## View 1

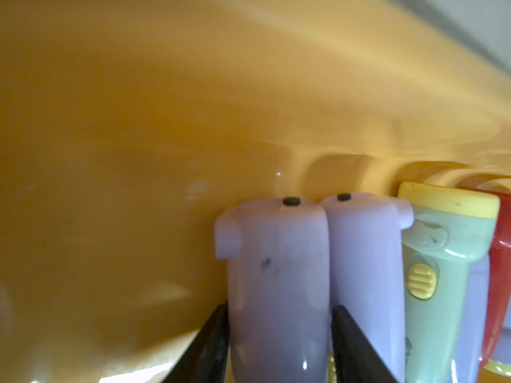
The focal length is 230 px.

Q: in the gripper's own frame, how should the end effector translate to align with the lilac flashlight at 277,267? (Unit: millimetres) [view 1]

2 millimeters to the left, then 34 millimeters up

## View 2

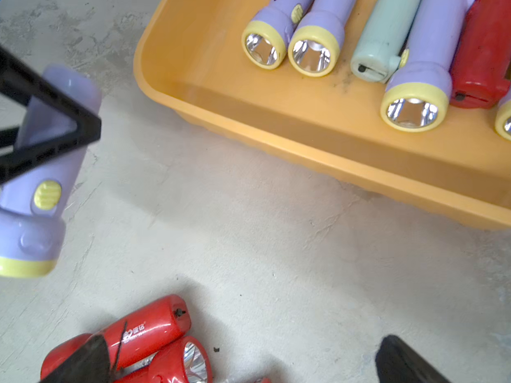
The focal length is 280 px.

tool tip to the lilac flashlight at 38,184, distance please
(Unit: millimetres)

about 141 millimeters

